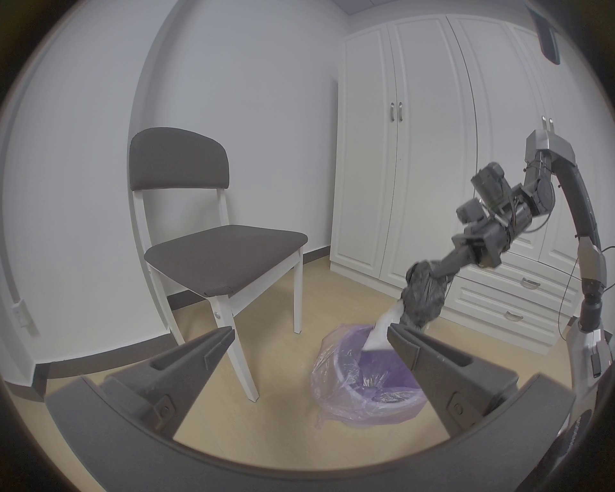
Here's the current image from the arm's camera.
Pick the nearer of the spot at (x=185, y=260) and the spot at (x=210, y=281).
Answer: the spot at (x=210, y=281)
Find the real distance, not the image one, between the spot at (x=401, y=317) and the spot at (x=174, y=159).
Answer: It comes to 713 mm.
In this picture, how far from the camera is the spot at (x=401, y=317)?
Answer: It's 245 mm away.
How far back from the lens is the spot at (x=401, y=252)?
Answer: Approximately 829 mm.
How far from the camera would you say the spot at (x=323, y=369) is?
Answer: Maybe 306 mm.
